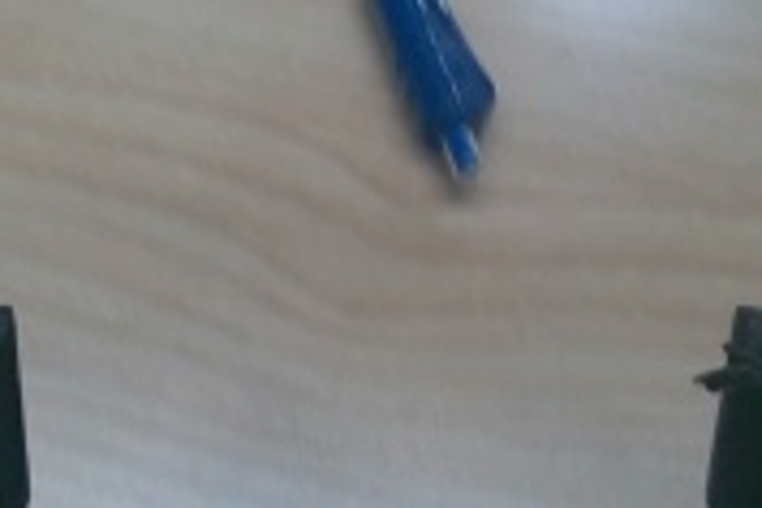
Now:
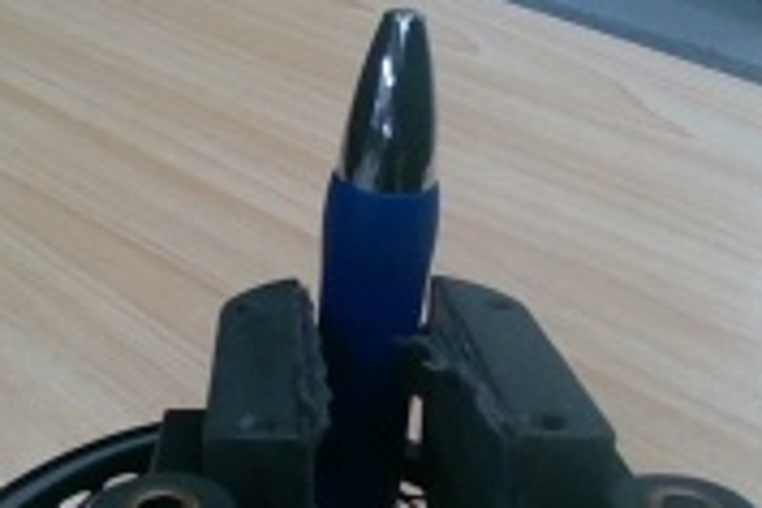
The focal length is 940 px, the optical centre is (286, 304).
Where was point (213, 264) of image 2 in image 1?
out of view
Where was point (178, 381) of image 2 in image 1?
out of view
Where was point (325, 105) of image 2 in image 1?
out of view
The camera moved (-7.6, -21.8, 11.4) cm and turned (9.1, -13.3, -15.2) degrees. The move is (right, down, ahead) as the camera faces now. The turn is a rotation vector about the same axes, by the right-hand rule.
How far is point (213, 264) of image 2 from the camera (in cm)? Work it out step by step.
Same point in image 1: out of view, so can't triangulate
Depth by eye ≈ 28.0 cm
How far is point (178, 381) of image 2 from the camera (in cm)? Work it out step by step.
Same point in image 1: out of view, so can't triangulate
Depth by eye ≈ 24.8 cm
